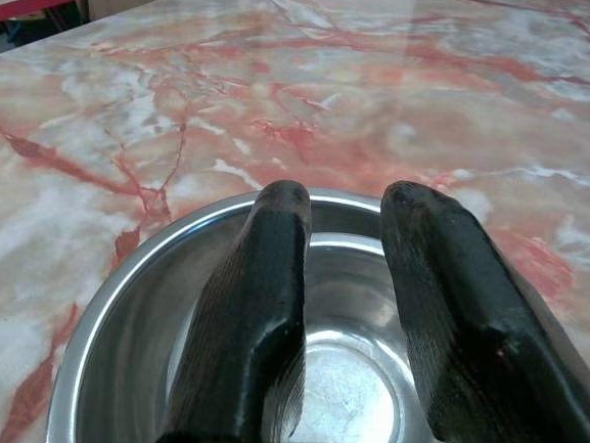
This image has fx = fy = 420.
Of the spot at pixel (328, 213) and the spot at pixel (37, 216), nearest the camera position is the spot at pixel (328, 213).
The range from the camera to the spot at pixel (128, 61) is 16.2 inches.
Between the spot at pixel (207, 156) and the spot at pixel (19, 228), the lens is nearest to the spot at pixel (19, 228).
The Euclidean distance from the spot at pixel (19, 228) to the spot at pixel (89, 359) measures 6.0 inches.
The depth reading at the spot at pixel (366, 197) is 7.7 inches.
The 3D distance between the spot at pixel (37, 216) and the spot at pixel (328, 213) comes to 7.3 inches.
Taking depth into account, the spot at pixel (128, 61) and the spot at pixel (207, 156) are 7.6 inches apart.
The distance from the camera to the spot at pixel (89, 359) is 5.2 inches.
